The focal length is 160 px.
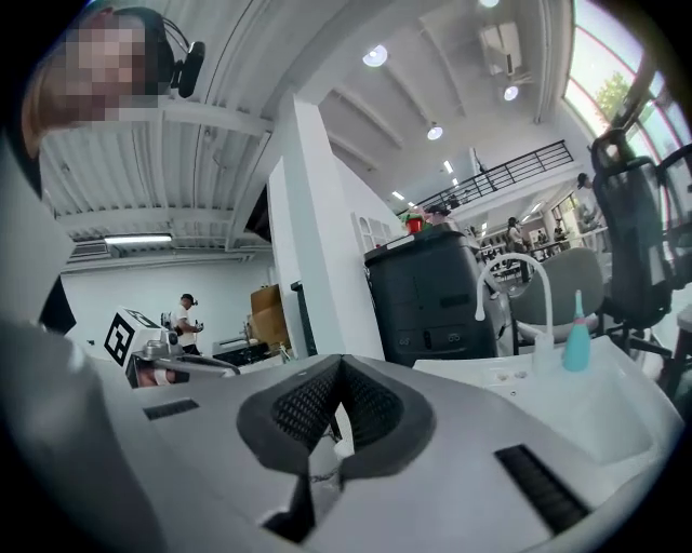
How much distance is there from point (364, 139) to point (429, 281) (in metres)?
5.06

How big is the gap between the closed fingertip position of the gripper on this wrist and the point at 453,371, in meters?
0.59

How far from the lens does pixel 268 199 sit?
5.714 ft

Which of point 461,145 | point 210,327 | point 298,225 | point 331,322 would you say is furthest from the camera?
point 461,145

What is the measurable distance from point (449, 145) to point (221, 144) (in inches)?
242.21

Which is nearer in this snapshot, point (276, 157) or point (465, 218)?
point (276, 157)

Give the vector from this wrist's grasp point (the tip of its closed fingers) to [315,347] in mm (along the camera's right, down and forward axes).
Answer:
(-228, 525, 1116)

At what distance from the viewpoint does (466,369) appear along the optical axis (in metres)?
0.43

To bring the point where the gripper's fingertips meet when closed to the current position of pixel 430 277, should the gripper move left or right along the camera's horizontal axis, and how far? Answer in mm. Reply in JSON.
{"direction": "right", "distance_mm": 384}

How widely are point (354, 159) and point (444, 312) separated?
5.34 m

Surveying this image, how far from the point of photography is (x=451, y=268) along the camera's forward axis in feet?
2.03

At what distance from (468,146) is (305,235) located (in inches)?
260.87

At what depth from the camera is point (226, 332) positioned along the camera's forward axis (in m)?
3.13

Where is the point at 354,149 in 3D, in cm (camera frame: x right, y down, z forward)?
(27.0, -363.5, 406.8)

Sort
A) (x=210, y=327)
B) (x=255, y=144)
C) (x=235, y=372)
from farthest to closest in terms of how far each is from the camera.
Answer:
(x=210, y=327), (x=255, y=144), (x=235, y=372)

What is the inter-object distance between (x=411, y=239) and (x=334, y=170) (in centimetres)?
63.0

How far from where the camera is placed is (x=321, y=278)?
0.68 m

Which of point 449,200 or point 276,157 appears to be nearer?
point 276,157

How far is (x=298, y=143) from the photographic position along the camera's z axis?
76.9 centimetres

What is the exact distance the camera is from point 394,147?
427.0 centimetres

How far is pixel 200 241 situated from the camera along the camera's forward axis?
9.551 feet

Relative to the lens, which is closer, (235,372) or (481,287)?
(235,372)

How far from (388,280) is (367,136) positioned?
4960 millimetres

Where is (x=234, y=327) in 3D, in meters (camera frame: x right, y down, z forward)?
(-2.567, 1.239, 3.276)

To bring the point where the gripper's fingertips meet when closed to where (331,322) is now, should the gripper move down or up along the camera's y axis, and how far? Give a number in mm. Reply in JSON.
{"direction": "down", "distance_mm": 145}

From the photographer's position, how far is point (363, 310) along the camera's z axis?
2.452ft

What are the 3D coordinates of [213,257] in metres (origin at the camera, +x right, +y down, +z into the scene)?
(-3.056, -0.396, 3.204)
